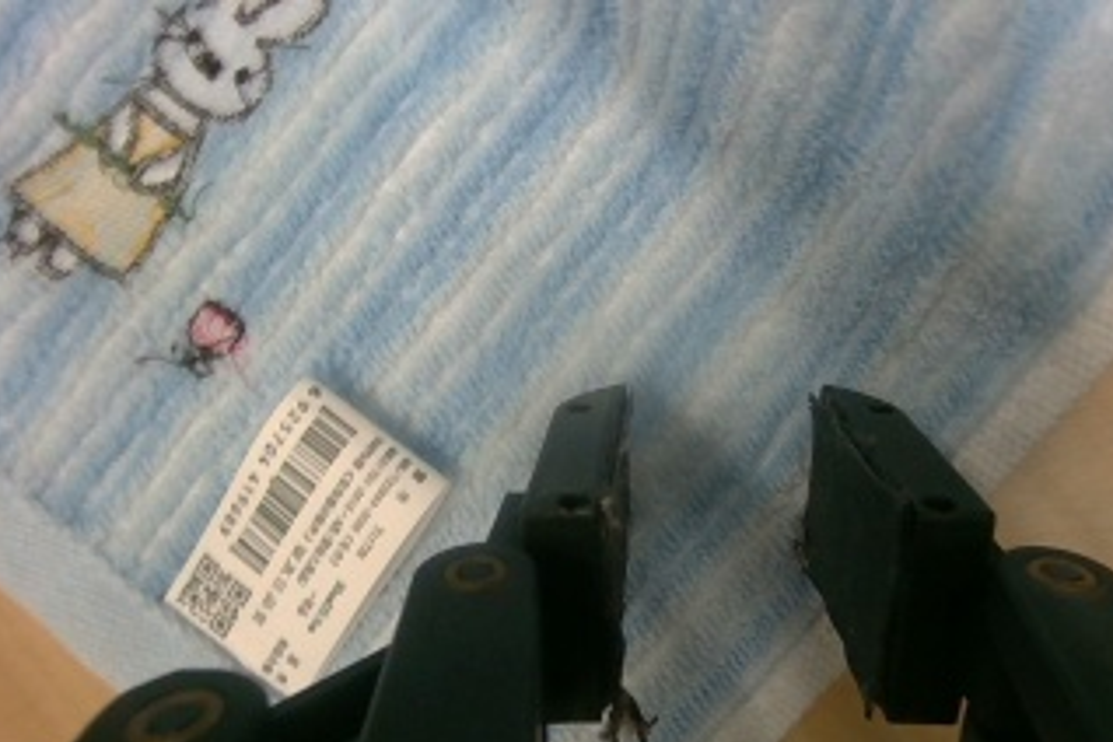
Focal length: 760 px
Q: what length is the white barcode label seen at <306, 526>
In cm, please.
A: approximately 4.1 cm
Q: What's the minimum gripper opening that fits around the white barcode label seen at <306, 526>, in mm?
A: approximately 27 mm
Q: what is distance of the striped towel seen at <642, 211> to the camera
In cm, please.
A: approximately 11.7 cm
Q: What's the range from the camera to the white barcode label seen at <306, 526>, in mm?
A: approximately 116 mm
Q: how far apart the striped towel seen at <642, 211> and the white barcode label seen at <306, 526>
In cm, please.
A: approximately 7.1 cm
